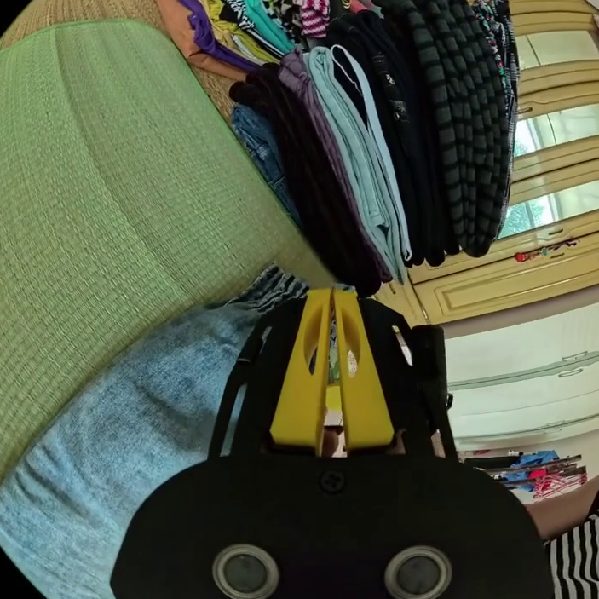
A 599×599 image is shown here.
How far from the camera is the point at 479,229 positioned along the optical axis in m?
0.287

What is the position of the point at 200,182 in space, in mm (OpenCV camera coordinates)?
(-126, -142, 267)

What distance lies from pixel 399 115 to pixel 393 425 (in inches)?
13.25

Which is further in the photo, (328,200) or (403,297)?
(403,297)

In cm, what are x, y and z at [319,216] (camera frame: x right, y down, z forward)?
(2.9, -12.6, 35.2)

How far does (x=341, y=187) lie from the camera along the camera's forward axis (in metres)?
0.331

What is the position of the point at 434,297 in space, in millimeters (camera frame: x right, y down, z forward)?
(855, -12, 1362)

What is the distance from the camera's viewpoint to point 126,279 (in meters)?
0.188

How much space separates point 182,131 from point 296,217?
21.3 centimetres

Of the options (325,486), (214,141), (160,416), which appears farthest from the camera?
(214,141)

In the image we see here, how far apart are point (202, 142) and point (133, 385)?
0.301 m

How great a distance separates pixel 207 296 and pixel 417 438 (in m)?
0.234

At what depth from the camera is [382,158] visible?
11.55 inches

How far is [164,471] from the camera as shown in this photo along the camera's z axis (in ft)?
0.477

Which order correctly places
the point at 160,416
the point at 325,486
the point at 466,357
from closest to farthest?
the point at 325,486 → the point at 160,416 → the point at 466,357

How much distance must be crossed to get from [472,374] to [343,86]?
6.616 ft

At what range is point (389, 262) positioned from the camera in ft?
1.285

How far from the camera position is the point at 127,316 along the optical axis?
183 mm

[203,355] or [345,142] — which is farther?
[345,142]

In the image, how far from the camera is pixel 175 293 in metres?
0.220

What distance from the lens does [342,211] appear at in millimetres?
346

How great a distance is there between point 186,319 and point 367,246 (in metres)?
0.290

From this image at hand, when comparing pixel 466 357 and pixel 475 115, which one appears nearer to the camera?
pixel 475 115
